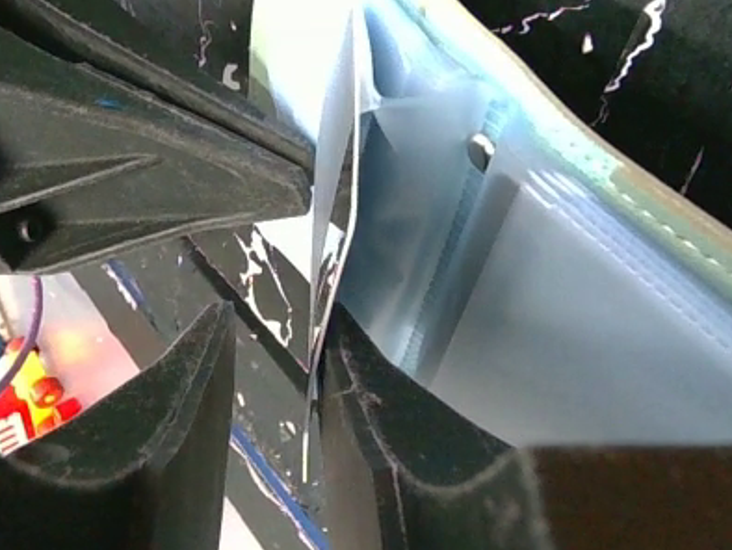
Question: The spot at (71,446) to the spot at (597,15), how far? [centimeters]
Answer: approx 9.6 centimeters

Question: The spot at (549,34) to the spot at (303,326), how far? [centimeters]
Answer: approx 12.6 centimeters

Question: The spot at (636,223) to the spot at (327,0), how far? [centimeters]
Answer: approx 7.2 centimeters

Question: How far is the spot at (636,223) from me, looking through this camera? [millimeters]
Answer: Somewhere near 109 millimeters.

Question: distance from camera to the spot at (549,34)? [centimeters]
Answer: It's roughly 12.0 centimeters from the lens.

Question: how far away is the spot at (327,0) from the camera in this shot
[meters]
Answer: I'd estimate 0.140 meters.

